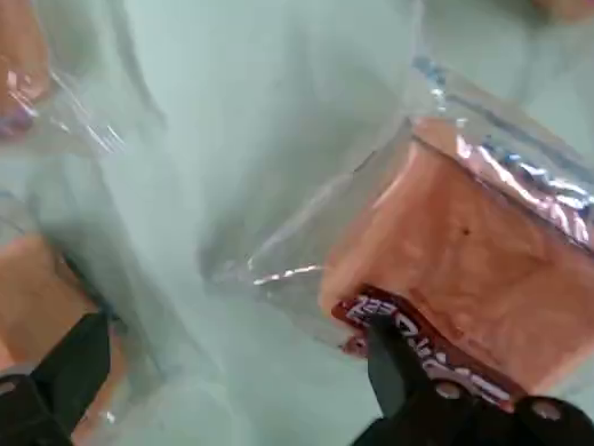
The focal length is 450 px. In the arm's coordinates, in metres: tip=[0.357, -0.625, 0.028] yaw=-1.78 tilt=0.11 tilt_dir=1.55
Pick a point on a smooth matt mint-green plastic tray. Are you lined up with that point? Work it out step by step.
Smooth matt mint-green plastic tray: at (241, 69)
Where the gripper would land: (253, 288)
Error right in the picture ≈ -0.004 m
Error up in the picture ≈ 0.089 m
Picture right, in the arm's axes = (cos(yaw), sin(yaw)) = (cos(-1.78), sin(-1.78)) = (-0.208, -0.978)
Picture up, in the arm's axes = (-sin(yaw), cos(yaw)) = (0.978, -0.208)
Move = error right × picture right + error up × picture up = -0.004 × (-0.208, -0.978) + 0.089 × (0.978, -0.208) = (0.088, -0.015) m
New position = tip + move = (0.357, -0.625) + (0.088, -0.015) = (0.445, -0.640) m
Distance to move = √(0.088² + (-0.015)²) = 0.089 m
Lined up (within 0.02 m)? 0.089 ≥ 0.02, so no
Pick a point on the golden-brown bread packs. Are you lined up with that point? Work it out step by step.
Golden-brown bread packs: at (491, 287)
Where the gripper would land: (253, 288)
Error right in the picture ≈ 0.075 m
Error up in the picture ≈ 0.024 m
Picture right, in the arm's axes = (cos(yaw), sin(yaw)) = (cos(-1.78), sin(-1.78)) = (-0.208, -0.978)
Picture up, in the arm's axes = (-sin(yaw), cos(yaw)) = (0.978, -0.208)
Move = error right × picture right + error up × picture up = 0.075 × (-0.208, -0.978) + 0.024 × (0.978, -0.208) = (0.008, -0.078) m
New position = tip + move = (0.357, -0.625) + (0.008, -0.078) = (0.365, -0.703) m
Distance to move = √(0.008² + (-0.078)²) = 0.078 m
Lined up (within 0.02 m)? 0.078 ≥ 0.02, so no
